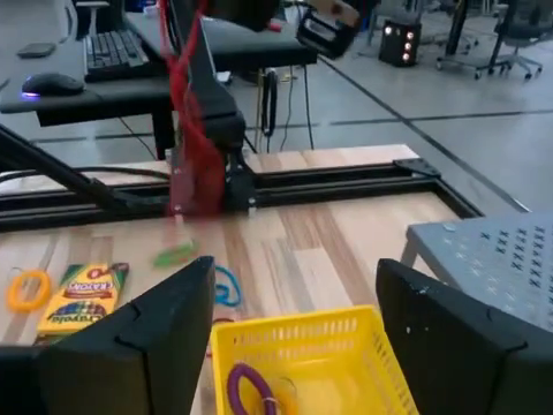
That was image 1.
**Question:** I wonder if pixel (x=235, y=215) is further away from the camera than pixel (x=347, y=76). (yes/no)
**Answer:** no

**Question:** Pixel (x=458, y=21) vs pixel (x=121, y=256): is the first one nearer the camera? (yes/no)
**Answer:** no

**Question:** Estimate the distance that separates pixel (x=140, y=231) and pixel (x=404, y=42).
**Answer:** About 482.6 cm apart.

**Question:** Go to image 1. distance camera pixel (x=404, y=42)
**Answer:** It's 454.3 cm away.

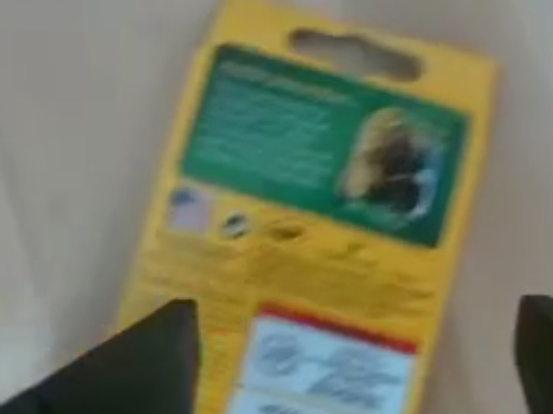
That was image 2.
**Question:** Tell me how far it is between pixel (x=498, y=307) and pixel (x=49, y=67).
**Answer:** They're about 12.4 cm apart.

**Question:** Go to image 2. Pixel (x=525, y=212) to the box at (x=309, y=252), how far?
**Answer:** It's about 5.7 cm.

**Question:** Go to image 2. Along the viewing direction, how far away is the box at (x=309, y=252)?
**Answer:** Its depth is about 16.1 cm.

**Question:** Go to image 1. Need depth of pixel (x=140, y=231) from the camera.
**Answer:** Approximately 51.5 cm.

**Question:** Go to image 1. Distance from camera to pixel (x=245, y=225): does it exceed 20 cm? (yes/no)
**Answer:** yes

